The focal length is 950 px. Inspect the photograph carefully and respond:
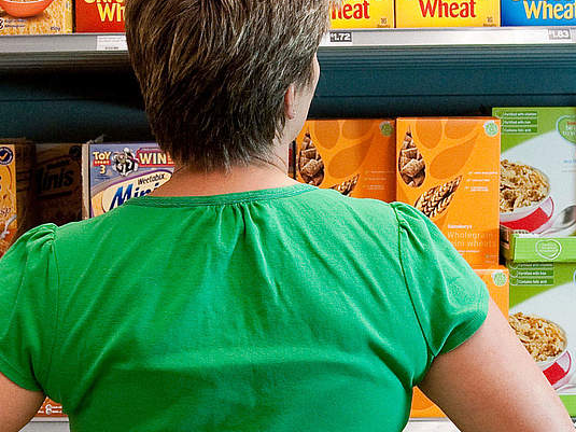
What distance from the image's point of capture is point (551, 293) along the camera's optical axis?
1944mm

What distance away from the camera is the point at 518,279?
6.34 ft

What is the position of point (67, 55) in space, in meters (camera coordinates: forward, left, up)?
(1.84, 0.43, 0.31)

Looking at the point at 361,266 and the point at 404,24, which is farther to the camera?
the point at 404,24

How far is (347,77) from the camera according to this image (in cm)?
241

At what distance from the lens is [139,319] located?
39.8 inches

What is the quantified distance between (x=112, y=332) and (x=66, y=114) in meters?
1.53

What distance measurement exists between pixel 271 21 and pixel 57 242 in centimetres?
34

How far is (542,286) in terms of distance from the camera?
6.36ft

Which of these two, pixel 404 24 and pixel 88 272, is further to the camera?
pixel 404 24

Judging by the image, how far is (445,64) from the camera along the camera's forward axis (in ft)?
7.43

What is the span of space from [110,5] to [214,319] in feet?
3.33

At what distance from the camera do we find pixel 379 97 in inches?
96.4

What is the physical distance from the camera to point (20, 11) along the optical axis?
181 cm

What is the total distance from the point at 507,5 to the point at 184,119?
40.7 inches

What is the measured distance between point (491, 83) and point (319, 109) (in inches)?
17.6

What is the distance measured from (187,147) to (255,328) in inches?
9.0

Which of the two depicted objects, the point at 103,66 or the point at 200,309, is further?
the point at 103,66

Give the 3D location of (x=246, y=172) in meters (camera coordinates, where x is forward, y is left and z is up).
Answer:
(1.09, 0.05, 0.05)

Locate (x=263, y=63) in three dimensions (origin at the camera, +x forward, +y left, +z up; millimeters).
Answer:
(1046, 28, 168)

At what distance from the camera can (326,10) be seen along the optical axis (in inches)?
43.4
